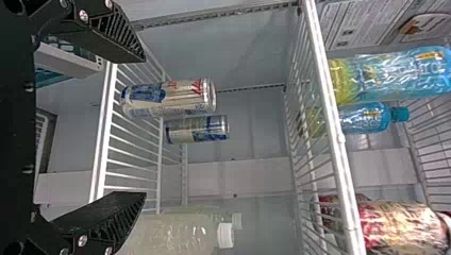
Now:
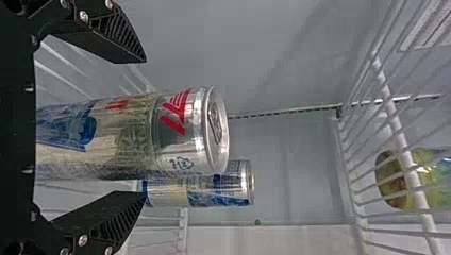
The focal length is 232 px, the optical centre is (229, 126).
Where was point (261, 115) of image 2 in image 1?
[235, 89]
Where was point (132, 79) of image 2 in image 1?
[153, 66]
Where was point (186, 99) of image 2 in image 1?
[200, 82]
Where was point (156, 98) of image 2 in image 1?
[188, 82]
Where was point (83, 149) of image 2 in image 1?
[160, 102]
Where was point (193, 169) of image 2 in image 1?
[203, 108]
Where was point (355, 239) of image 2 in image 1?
[290, 164]
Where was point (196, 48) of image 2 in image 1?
[194, 49]
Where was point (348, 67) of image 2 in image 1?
[284, 60]
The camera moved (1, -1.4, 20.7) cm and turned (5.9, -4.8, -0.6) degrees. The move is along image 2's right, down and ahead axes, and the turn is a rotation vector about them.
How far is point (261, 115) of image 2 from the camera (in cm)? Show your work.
Match in image 1: (235, 89)
Lens distortion: small
Without the rotation = (235, 89) rotated by (-5.9, 4.8, 0.6) degrees = (255, 113)
Disparity in x = 255 - 261 = -6 px, too small to triangulate
Depth: about 42.7 cm
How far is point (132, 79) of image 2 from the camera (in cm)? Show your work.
Match in image 1: (153, 66)
Lens distortion: small
Without the rotation = (153, 66) rotated by (-5.9, 4.8, 0.6) degrees = (176, 91)
Disparity in x = 176 - 132 = 44 px
Pixels from centre = 176 - 229 = -53 px
Depth = (focal length * move right - pixels from centre * move ahead) / disparity = (232 * 1 - (-53) * 20.7) / 44 = (232 - (-1097.1)) / 44 = 1329.1 / 44 = 30.2 cm
